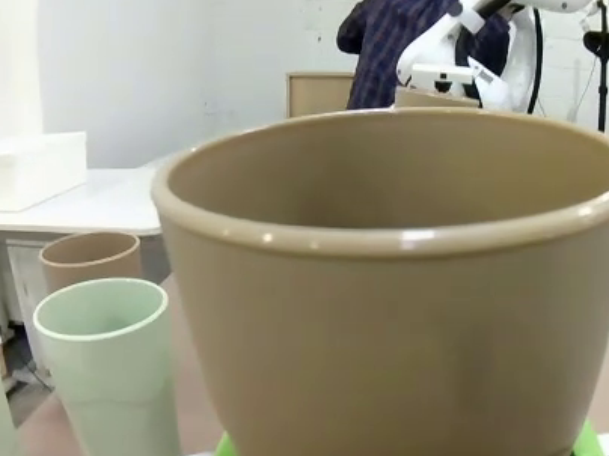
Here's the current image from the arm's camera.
The image puts the point at column 137, row 134 at a depth of 2.6 meters.
Going straight from the point at column 326, row 38 to the point at column 330, row 402 covers 3.7 meters.
Seen from the camera, the point at column 326, row 38 lies at a depth of 3.5 meters.
The point at column 125, row 100 and the point at column 258, row 390 sit about 2.6 meters from each other.
As far as I can tell, the point at column 261, row 74 is 3.6 meters from the camera.
The depth of the point at column 125, row 100 is 2.4 meters.
As for the point at column 260, row 17 and the point at column 258, row 390, the farther away is the point at column 260, row 17.
